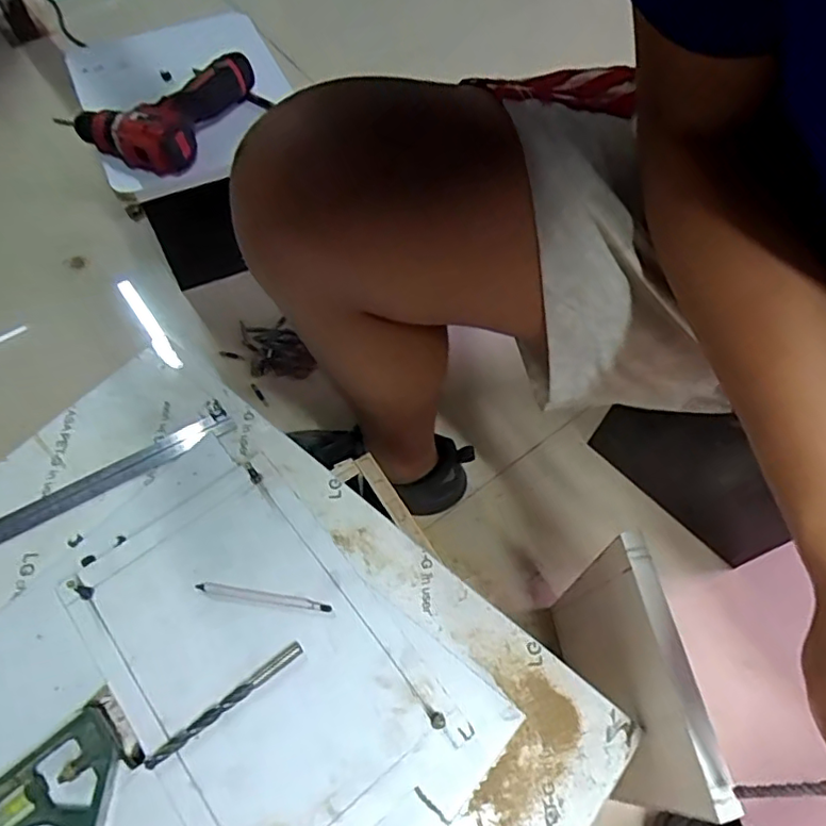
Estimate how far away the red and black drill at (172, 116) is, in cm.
77.6
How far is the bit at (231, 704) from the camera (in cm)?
47.8
